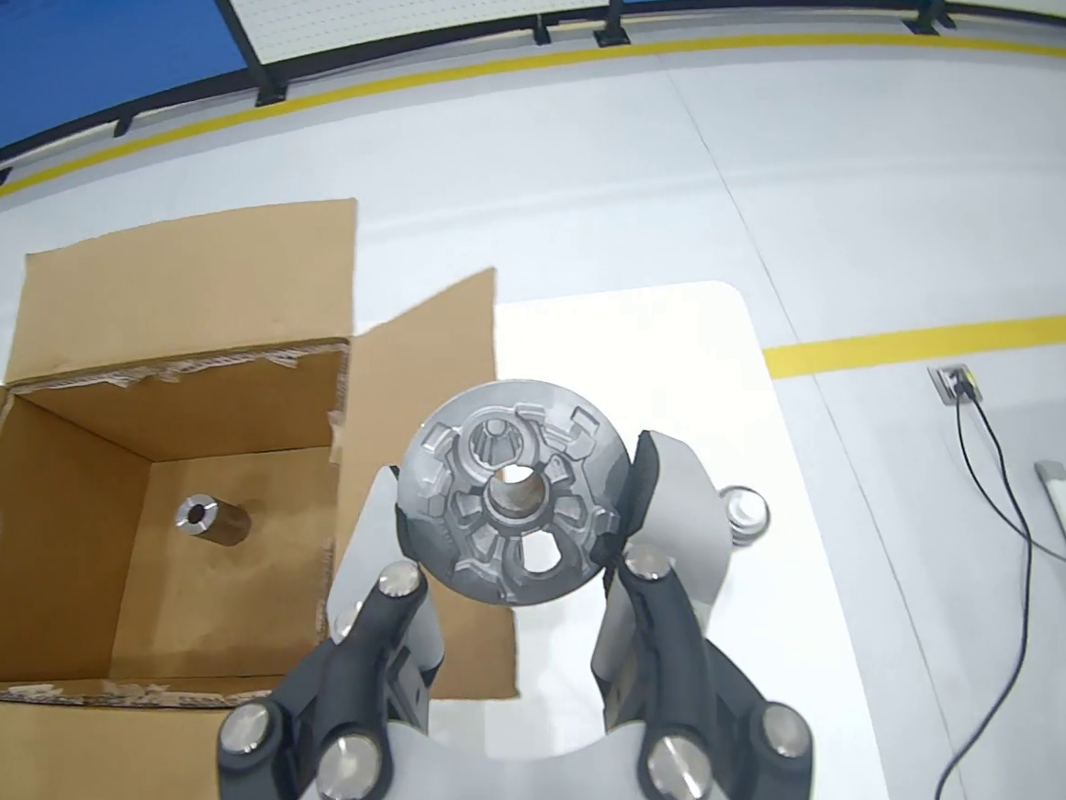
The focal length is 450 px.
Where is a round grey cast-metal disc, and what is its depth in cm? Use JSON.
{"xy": [469, 519], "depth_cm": 10.7}
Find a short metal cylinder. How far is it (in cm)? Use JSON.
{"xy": [220, 523], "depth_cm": 39.2}
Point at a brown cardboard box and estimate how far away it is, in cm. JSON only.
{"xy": [184, 357], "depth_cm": 31.5}
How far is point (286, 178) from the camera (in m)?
1.593
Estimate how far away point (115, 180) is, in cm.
168.0
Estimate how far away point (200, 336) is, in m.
0.313
